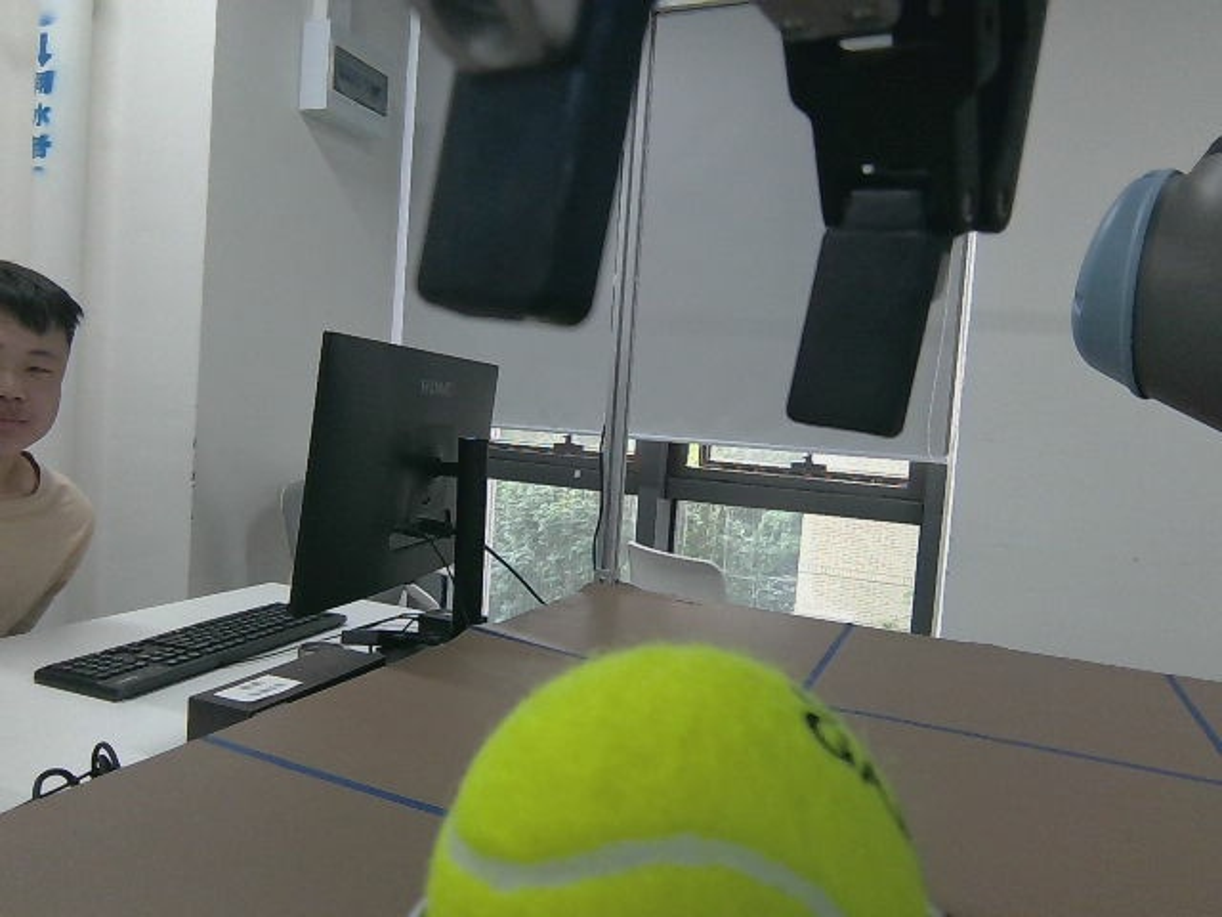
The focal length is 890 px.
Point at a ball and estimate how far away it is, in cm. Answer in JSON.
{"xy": [669, 778], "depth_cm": 13.3}
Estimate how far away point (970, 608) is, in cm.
229.2
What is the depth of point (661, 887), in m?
0.12
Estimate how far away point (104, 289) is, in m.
2.24
